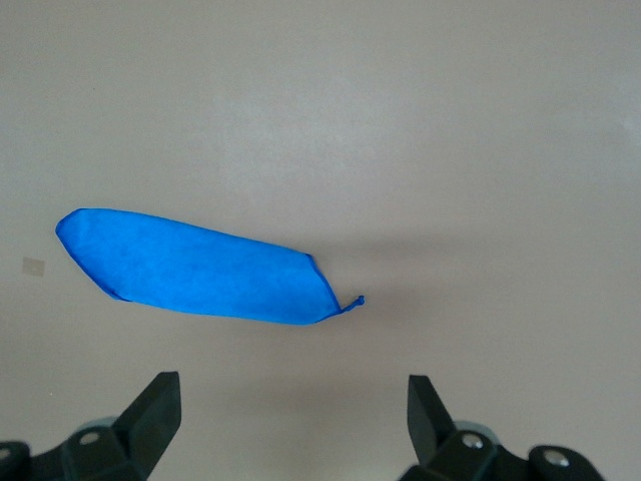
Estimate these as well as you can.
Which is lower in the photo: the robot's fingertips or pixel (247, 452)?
pixel (247, 452)
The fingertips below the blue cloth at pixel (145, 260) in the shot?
yes
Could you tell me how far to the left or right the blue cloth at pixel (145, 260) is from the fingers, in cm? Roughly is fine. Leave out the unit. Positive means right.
-23
